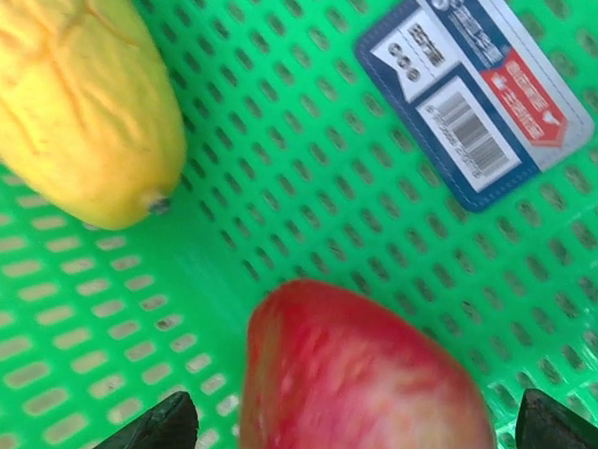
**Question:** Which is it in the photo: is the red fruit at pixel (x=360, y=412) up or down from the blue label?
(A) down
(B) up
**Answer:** (A)

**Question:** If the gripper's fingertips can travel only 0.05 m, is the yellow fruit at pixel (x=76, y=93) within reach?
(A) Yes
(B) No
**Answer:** (B)

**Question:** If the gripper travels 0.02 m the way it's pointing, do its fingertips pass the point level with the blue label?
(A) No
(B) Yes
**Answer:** (A)

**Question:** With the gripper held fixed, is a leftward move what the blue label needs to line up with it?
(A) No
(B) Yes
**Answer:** (B)

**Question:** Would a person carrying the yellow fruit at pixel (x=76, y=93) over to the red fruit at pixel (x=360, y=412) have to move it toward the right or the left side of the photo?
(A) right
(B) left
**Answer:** (A)

